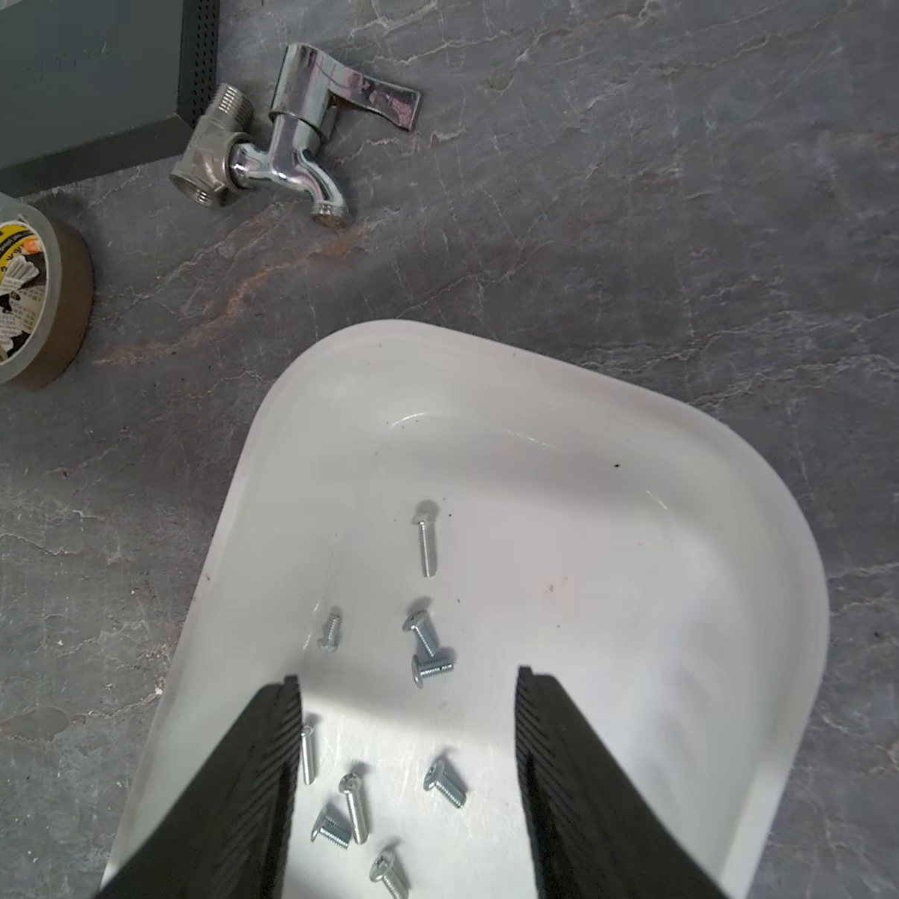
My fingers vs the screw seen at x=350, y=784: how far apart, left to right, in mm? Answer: Maybe 24 mm to the left.
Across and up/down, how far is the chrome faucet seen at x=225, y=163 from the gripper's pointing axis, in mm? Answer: Shift 89 mm to the left and 88 mm up.
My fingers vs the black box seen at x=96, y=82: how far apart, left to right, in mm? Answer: Maybe 174 mm to the left.
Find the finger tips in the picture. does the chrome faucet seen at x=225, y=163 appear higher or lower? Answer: The chrome faucet seen at x=225, y=163 is higher in the picture.
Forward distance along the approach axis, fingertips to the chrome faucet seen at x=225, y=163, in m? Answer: 0.206 m forward.
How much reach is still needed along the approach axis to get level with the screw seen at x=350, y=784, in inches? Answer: The screw seen at x=350, y=784 is 2.4 in ahead.
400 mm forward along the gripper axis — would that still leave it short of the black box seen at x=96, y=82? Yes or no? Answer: No
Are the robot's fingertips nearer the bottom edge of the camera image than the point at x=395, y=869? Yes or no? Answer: No.
